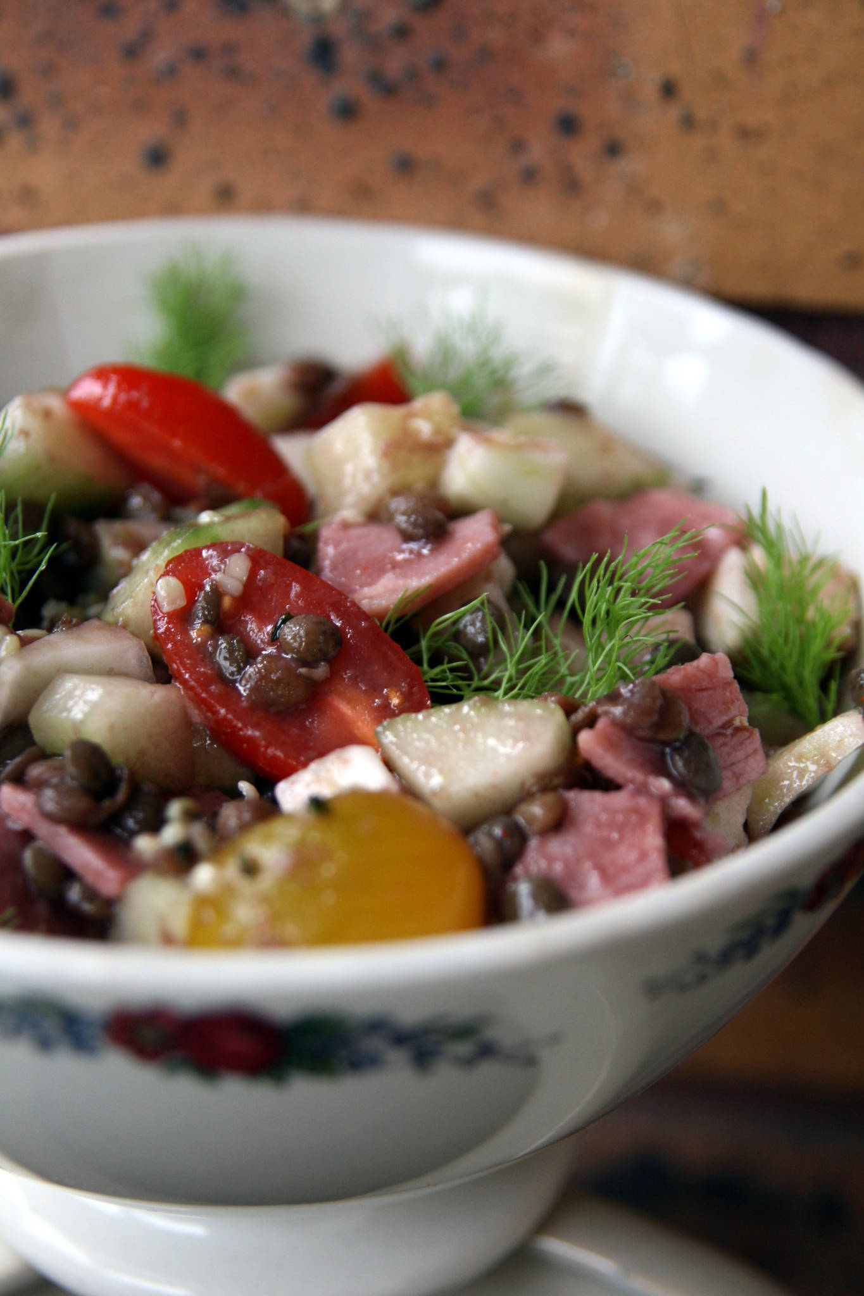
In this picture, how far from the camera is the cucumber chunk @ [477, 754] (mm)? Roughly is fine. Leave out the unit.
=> 199
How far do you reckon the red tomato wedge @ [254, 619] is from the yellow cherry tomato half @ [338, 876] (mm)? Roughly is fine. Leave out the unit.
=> 46
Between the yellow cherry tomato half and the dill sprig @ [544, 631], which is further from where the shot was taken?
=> dill sprig
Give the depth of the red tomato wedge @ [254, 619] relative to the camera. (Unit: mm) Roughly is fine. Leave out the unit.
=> 211
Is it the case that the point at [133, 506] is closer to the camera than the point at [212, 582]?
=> no
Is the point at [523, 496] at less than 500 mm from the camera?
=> yes
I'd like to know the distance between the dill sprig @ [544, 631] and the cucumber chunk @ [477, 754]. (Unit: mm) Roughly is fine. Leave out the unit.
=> 34
